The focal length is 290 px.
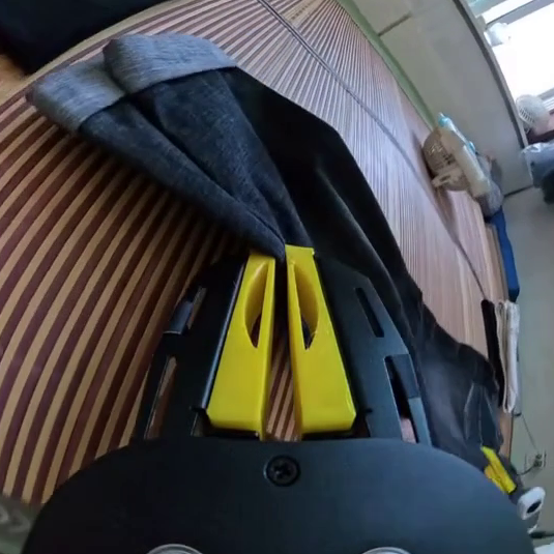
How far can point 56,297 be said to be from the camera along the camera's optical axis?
0.187 m

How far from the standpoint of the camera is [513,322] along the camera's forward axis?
47.16 inches

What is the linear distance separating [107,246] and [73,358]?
0.095 meters

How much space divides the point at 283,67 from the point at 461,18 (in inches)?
80.86

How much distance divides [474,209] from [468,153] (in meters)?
1.079

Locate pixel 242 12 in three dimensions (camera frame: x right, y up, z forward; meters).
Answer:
(-0.074, 0.565, 0.463)

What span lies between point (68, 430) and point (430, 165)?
158.4 cm

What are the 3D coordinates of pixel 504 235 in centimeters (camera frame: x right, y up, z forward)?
(206.5, 31.7, 215.0)

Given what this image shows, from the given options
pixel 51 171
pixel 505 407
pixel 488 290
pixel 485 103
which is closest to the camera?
pixel 51 171

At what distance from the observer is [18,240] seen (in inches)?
6.70

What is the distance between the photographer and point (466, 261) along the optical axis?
1205 millimetres

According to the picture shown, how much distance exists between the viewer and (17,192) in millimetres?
171

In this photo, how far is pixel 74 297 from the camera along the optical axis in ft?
0.644

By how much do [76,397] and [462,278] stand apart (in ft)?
4.154

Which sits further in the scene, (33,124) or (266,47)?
(266,47)

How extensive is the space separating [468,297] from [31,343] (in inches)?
52.54

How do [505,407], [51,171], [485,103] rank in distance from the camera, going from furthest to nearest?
1. [485,103]
2. [505,407]
3. [51,171]

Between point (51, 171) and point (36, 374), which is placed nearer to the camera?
point (36, 374)

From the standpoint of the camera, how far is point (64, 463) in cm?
16.4

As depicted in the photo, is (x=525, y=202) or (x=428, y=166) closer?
(x=428, y=166)

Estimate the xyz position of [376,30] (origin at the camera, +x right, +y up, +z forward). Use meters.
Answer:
(0.733, 1.746, 1.547)

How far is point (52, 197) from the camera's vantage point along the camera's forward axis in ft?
0.630

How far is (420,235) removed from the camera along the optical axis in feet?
2.516
